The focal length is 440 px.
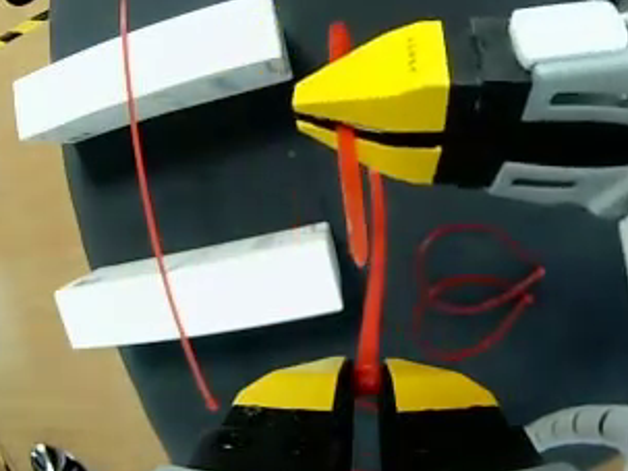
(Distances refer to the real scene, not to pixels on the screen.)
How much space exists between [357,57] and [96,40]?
0.47m

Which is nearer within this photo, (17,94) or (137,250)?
(17,94)

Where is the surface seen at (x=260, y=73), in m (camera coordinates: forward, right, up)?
(0.384, -0.052, 0.147)

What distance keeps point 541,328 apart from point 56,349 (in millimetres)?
1562

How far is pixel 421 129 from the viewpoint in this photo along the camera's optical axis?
121 millimetres

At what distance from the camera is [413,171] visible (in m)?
0.14

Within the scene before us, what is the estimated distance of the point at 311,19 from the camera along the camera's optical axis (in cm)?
43.6

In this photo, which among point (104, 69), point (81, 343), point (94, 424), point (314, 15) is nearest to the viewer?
point (104, 69)

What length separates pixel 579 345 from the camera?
0.49 meters

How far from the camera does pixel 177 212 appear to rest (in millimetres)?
476

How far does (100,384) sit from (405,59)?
163.9cm

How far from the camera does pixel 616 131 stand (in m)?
0.11

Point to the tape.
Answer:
(372,308)

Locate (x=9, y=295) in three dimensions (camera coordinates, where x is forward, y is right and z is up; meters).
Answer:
(1.369, -1.162, -0.269)

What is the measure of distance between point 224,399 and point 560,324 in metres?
0.42

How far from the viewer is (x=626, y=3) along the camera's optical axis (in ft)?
2.83

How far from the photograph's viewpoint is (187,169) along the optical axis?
0.47m
